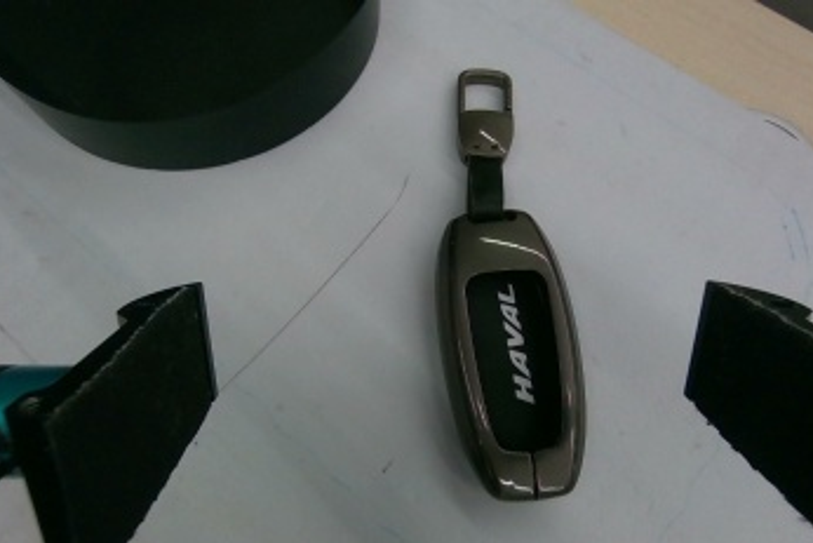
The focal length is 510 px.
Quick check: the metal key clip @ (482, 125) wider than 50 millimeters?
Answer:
no
